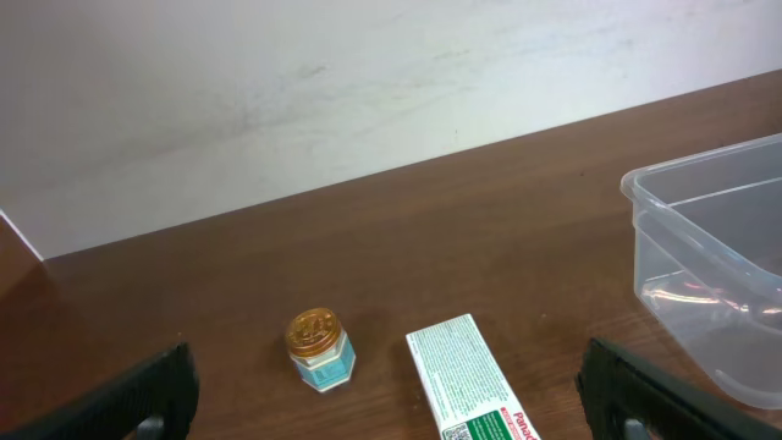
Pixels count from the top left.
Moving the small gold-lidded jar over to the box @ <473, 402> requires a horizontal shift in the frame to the right.
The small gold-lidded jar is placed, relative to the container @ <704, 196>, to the left in this shot.
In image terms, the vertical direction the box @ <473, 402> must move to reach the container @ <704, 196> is up.
